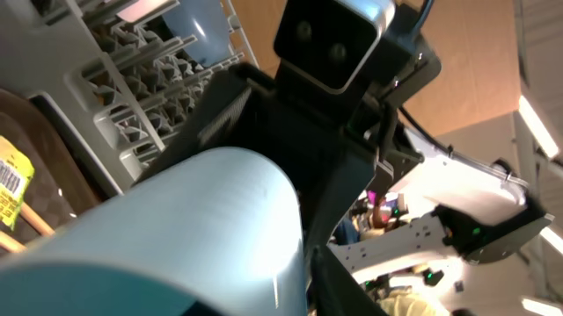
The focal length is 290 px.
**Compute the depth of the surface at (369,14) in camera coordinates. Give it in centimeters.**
11.5cm

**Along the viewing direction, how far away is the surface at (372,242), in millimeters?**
465mm

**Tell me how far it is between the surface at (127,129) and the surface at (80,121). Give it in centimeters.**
3.8cm

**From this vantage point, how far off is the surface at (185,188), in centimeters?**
8.8cm

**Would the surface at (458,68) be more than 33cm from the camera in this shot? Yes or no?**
yes

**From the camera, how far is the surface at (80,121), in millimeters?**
252mm

